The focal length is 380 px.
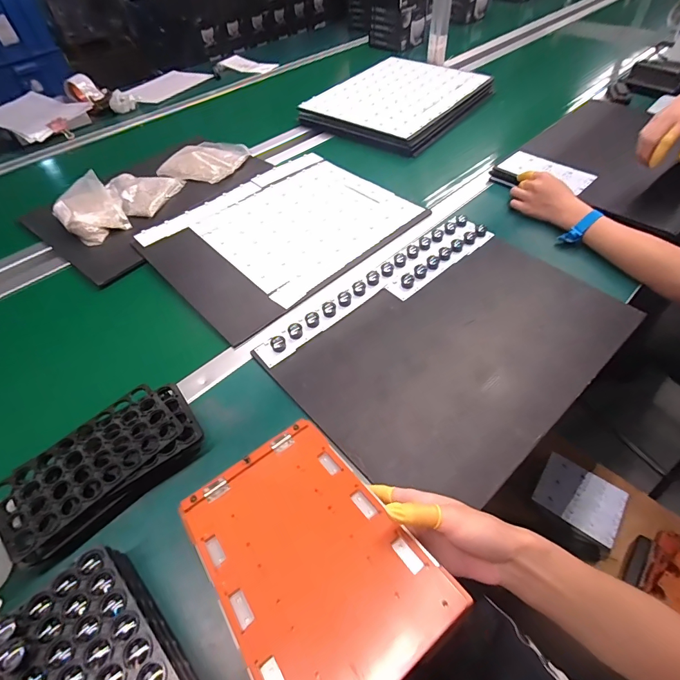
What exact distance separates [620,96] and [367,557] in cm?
131.6

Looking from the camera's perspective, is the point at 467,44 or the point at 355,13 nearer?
the point at 355,13

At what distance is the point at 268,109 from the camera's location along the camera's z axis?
1.42 m

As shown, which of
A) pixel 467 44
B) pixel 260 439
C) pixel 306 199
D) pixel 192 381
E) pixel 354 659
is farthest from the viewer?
pixel 467 44

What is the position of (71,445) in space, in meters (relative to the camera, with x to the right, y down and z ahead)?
(-0.314, 0.124, 0.448)

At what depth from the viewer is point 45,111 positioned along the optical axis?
1113mm

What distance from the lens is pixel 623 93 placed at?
1.02 meters

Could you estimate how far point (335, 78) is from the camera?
4.763 feet

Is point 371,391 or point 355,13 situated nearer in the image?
point 371,391

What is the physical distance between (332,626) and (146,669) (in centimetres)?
15.8

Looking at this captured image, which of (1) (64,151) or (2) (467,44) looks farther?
(2) (467,44)

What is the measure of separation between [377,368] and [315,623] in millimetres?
307

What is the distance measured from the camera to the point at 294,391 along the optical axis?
20.88 inches

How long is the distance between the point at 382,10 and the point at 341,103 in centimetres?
72.0

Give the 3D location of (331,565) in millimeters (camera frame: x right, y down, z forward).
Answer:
(-7, 199, 339)

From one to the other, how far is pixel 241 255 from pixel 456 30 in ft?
5.25

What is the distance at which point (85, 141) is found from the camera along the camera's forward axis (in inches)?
44.53

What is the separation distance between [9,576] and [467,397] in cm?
55.2

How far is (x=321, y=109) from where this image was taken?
1011 millimetres

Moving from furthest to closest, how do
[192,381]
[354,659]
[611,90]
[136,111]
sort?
[136,111] → [611,90] → [192,381] → [354,659]

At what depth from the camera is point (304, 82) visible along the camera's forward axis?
4.641ft

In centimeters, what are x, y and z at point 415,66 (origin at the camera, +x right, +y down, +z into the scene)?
(23.4, -85.1, 119.3)

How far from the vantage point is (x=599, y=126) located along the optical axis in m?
1.14
